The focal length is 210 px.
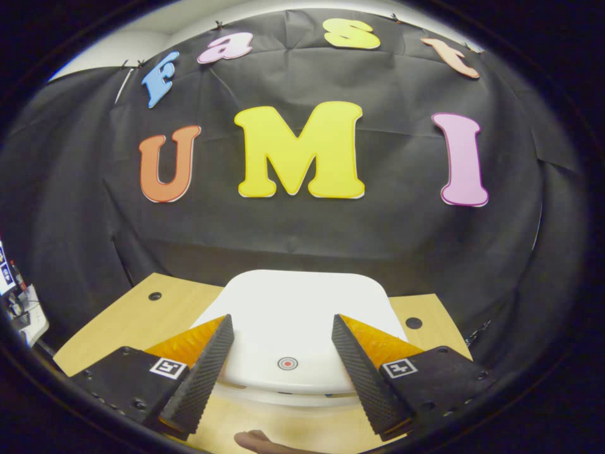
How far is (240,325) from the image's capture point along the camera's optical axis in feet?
0.532

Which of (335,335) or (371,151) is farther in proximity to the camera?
(371,151)

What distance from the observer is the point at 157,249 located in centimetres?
66.1

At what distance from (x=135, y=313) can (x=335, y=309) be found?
0.686 meters

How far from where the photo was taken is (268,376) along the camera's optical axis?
0.106 meters

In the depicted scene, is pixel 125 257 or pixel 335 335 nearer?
pixel 335 335

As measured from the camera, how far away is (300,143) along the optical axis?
493 mm

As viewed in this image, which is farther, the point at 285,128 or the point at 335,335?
the point at 285,128

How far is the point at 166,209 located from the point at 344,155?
62.2 cm

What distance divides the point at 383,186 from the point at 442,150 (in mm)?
224

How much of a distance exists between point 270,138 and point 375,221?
38.4 centimetres

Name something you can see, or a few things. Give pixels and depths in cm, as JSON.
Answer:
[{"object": "lid", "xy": [295, 302], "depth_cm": 20.5}]

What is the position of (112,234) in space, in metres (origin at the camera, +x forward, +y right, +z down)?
(0.648, -0.923, 0.033)

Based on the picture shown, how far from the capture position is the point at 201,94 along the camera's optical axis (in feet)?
1.557

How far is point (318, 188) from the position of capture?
0.523m

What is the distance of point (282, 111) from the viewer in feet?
1.549

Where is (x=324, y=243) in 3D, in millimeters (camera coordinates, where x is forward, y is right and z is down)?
(564, 62, 53)

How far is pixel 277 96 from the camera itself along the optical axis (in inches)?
18.06
